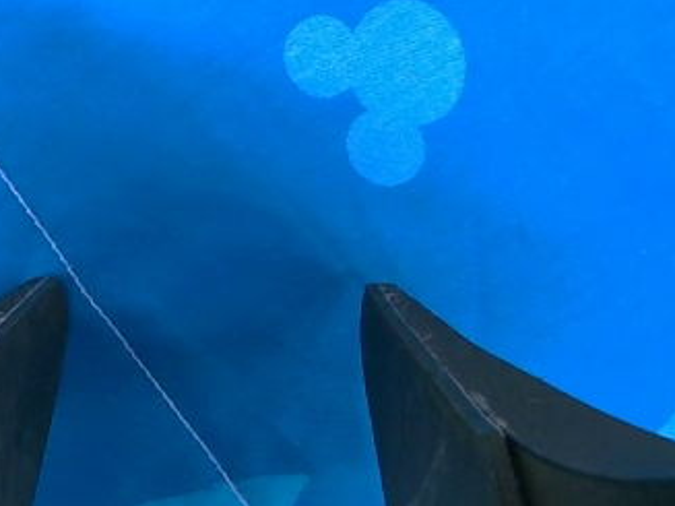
Input: Camera distance of pixel 58,412?
Output: 14.7 centimeters
Input: Say the depth of pixel 298,267.
Output: 15.5 centimeters
Input: Pixel 579,69 and pixel 275,257: distance?
Output: 7.2 centimeters
